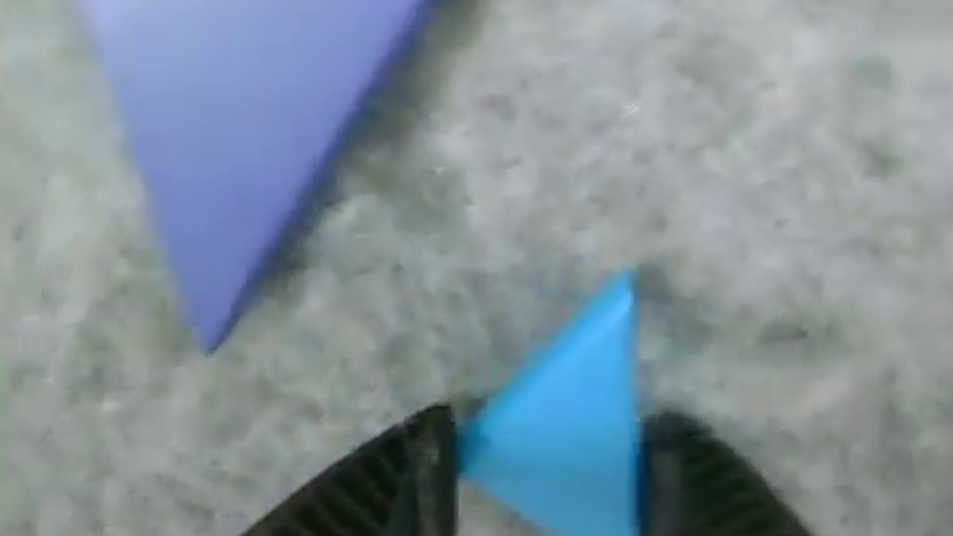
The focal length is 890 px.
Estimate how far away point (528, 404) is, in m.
0.110
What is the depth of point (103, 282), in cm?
11.7
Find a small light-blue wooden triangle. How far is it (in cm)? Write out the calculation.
Location: (573, 414)
Opposite edges: (461, 434), (638, 429)
Span in the image = √((638 - 461)² + (434 - 429)²) = 177 px
Real span ≈ 2.3 cm
Distance from the camera = focal length × real span / span in the image = 890 × 2.3 / 177 = 11.6 cm
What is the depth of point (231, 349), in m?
0.121
